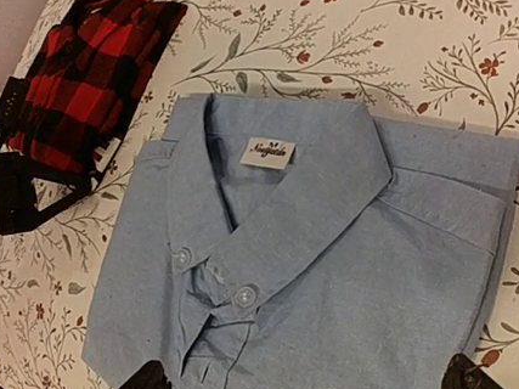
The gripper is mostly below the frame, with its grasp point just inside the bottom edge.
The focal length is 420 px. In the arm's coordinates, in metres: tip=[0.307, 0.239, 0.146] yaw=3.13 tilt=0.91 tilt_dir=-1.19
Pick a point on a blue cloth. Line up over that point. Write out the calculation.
Blue cloth: at (304, 298)
Going straight down, the gripper lands at: (408, 347)
Gap right in the image ≈ -0.053 m
Gap up in the image ≈ 0.029 m
Image right, in the arm's axes = (cos(yaw), sin(yaw)) = (cos(3.13), sin(3.13)) = (-1.000, 0.012)
Image up, in the arm's axes = (-sin(yaw), cos(yaw)) = (-0.012, -1.000)
Move = gap right * image right + gap up * image up = -0.053 * (-1.000, 0.012) + 0.029 * (-0.012, -1.000) = (0.053, -0.030) m
New position = tip + move = (0.307, 0.239) + (0.053, -0.030) = (0.360, 0.209) m
Distance to move = sqrt(0.053^2 + (-0.030)^2) = 0.061 m
Lined up to begin with (within 0.02 m)? 0.061 >= 0.02, so no
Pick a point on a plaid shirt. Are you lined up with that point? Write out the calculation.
Plaid shirt: at (94, 65)
Going straight down, the gripper lands at: (408, 347)
Gap right in the image ≈ -0.285 m
Gap up in the image ≈ 0.263 m
Image right, in the arm's axes = (cos(yaw), sin(yaw)) = (cos(3.13), sin(3.13)) = (-1.000, 0.012)
Image up, in the arm's axes = (-sin(yaw), cos(yaw)) = (-0.012, -1.000)
Move = gap right * image right + gap up * image up = -0.285 * (-1.000, 0.012) + 0.263 * (-0.012, -1.000) = (0.282, -0.266) m
New position = tip + move = (0.307, 0.239) + (0.282, -0.266) = (0.589, -0.027) m
Distance to move = sqrt(0.282^2 + (-0.266)^2) = 0.388 m
Lined up (within 0.02 m)? 0.388 >= 0.02, so no
